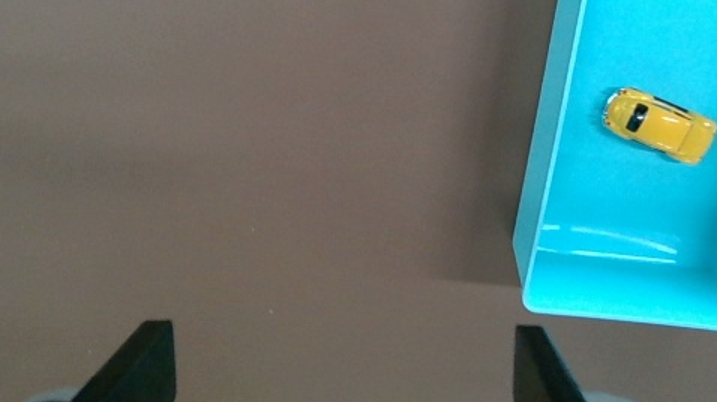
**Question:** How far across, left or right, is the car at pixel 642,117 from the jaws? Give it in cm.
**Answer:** 24.8 right

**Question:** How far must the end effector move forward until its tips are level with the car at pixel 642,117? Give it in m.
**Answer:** 0.370

